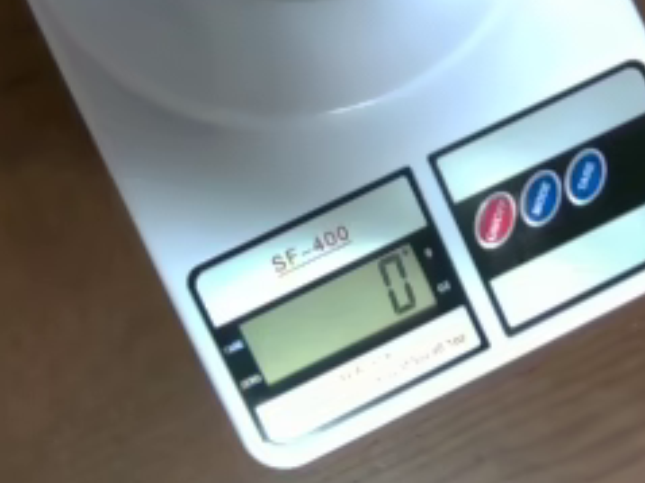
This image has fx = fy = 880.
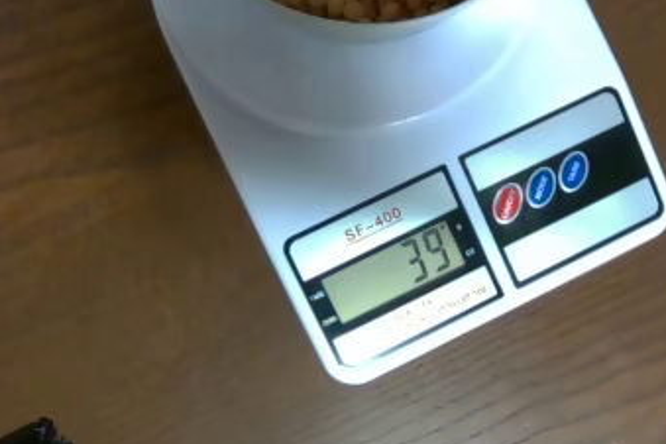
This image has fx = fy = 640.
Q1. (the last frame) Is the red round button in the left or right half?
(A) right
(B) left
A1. (A) right

